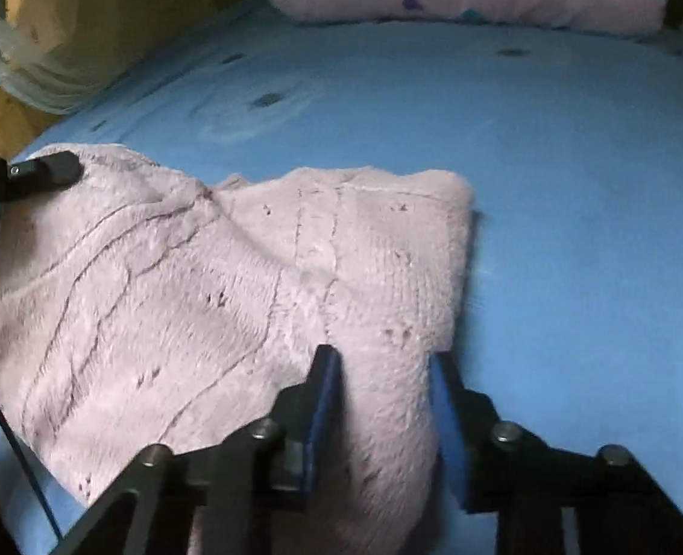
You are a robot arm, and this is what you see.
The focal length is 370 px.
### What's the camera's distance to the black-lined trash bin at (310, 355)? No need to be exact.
Not in the image

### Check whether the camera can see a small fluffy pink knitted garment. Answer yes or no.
Yes

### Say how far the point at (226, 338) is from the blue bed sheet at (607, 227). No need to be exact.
22 cm

